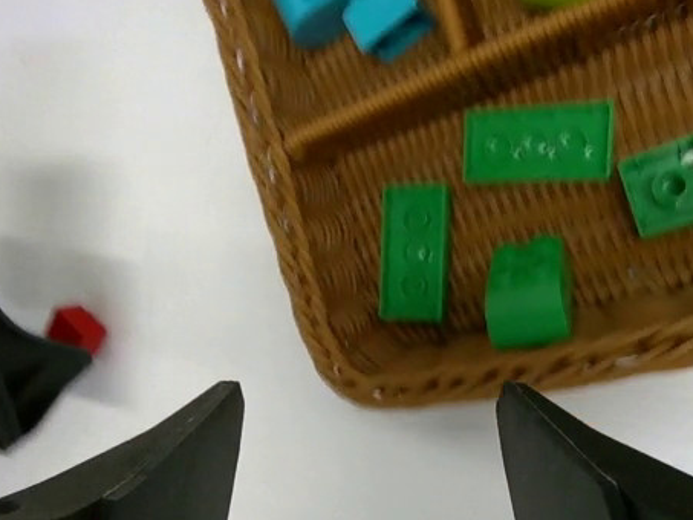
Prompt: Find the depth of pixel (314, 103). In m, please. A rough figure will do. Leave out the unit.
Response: 0.32

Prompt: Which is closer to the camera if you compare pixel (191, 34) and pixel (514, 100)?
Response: pixel (514, 100)

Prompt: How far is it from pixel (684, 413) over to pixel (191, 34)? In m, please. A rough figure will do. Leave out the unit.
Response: 0.33

